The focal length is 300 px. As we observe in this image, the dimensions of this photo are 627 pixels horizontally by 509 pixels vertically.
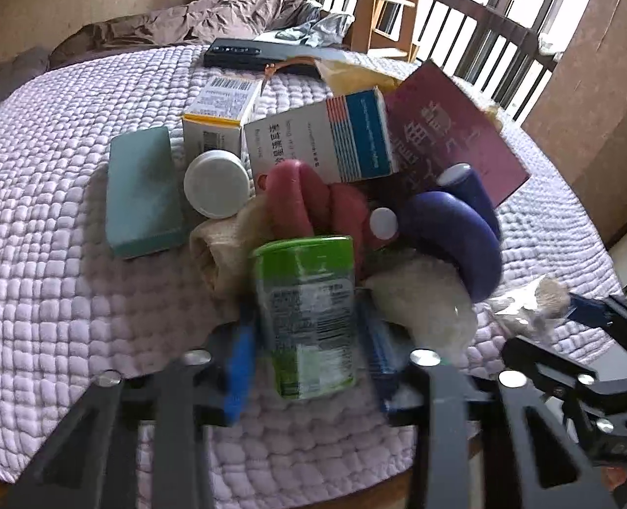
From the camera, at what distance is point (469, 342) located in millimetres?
114

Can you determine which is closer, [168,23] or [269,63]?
[269,63]

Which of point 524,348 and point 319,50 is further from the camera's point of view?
point 319,50

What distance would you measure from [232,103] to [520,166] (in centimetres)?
16.8

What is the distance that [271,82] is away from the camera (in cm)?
25.2

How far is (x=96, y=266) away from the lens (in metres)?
0.13

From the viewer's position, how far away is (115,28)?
3.375ft

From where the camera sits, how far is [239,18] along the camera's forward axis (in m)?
1.37

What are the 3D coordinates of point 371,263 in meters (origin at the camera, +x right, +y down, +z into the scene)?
(0.026, 0.004, 0.133)

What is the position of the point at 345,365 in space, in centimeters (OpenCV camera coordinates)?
(1.2, 4.2, 10.9)

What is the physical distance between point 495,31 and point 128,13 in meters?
2.60

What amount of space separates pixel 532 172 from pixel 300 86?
11.24 inches

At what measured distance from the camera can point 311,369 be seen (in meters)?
0.10

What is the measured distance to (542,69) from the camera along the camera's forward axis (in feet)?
3.24

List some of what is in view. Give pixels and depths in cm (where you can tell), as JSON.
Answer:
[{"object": "purple quilted table", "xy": [25, 283]}, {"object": "green plastic bottle", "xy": [305, 318], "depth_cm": 10.2}]

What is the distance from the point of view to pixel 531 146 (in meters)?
0.33

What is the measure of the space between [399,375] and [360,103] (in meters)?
0.11

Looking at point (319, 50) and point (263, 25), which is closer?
point (319, 50)
